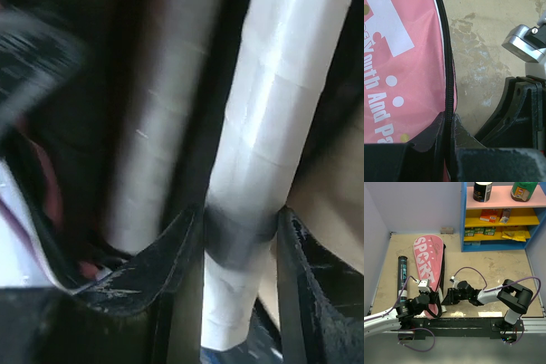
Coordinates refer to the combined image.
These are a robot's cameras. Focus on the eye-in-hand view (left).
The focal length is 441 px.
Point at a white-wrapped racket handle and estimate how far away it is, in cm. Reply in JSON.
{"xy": [299, 78], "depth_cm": 11.4}
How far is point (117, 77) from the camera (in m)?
0.14
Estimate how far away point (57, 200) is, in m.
0.15
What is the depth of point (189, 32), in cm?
12.9
